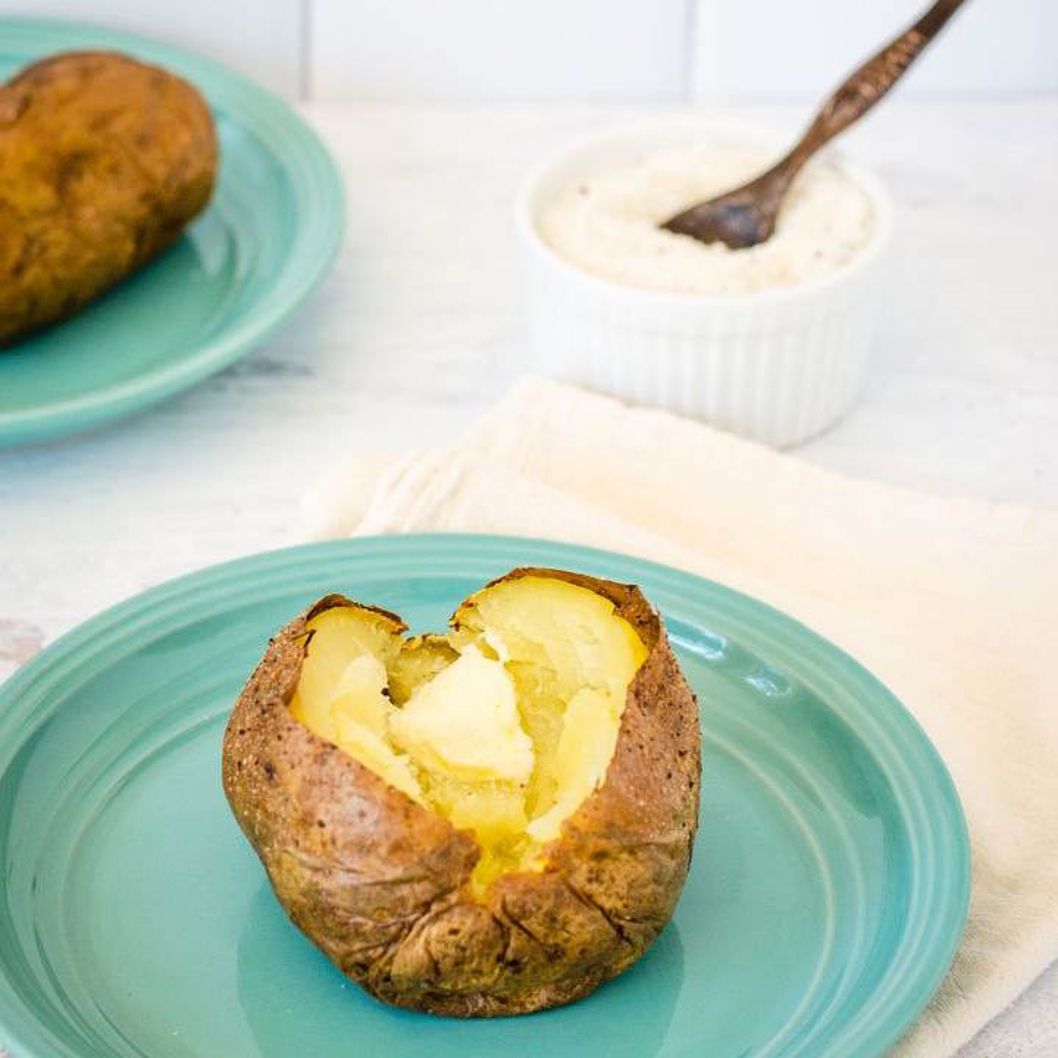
farther from camera (the white ramekin vs the baked potato seen at [473, 789]): The white ramekin
the creamy white dip range from camera: 0.67 m
the spot at pixel [232, 578] or the spot at pixel [494, 685] farther away: The spot at pixel [232, 578]
point-to-point distance the creamy white dip seen at [692, 265]–the white ramekin seen at [697, 335]: 0.02 m
distance the baked potato seen at [473, 789] to the spot at pixel [232, 578]: 0.11 m
distance from camera to the spot at pixel [19, 763]: 0.53 m
